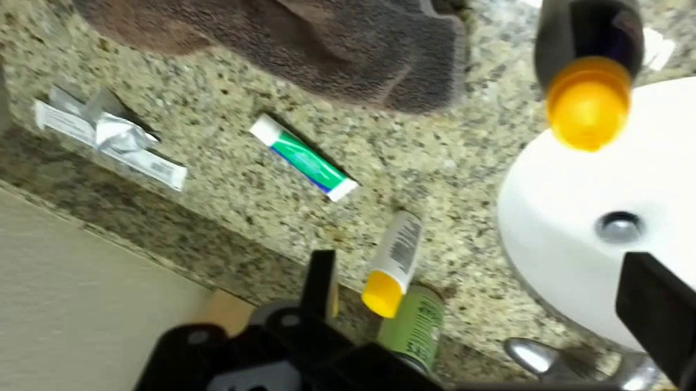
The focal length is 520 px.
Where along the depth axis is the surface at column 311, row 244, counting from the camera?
62.4cm
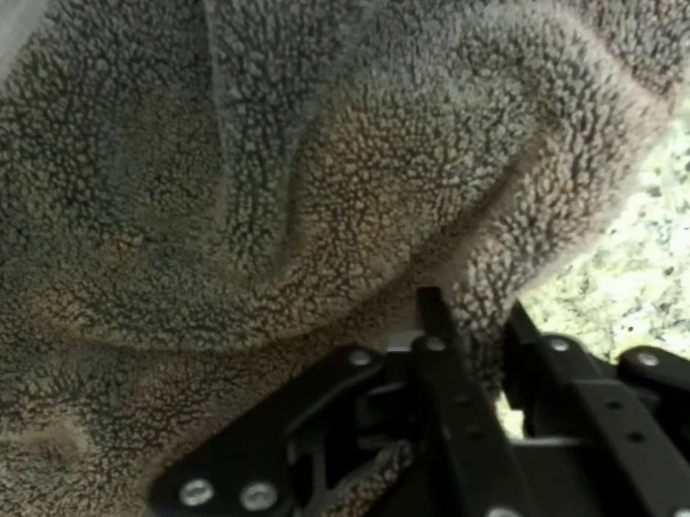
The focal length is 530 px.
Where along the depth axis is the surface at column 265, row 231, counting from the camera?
16.7cm
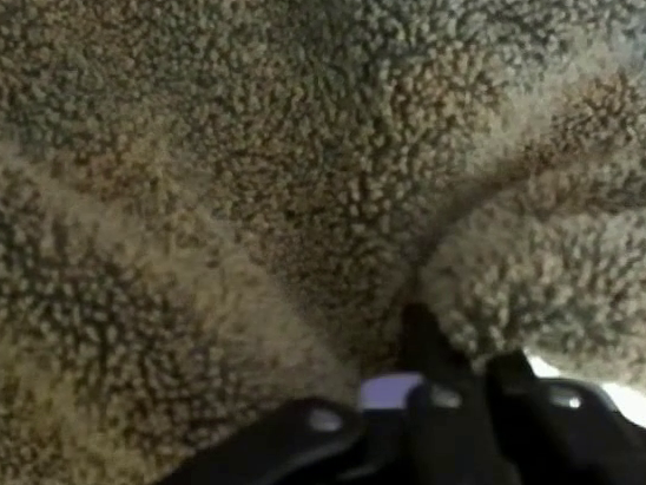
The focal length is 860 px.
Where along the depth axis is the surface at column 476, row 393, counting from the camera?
13.0cm
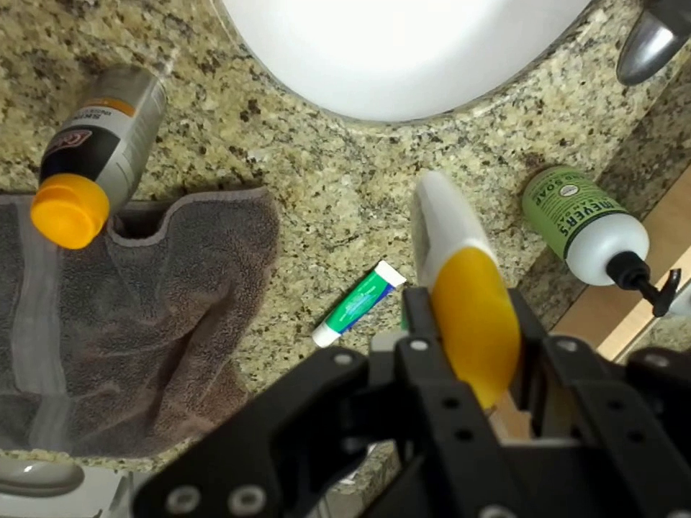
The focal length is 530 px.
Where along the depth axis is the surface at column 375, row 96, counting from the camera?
45.6cm
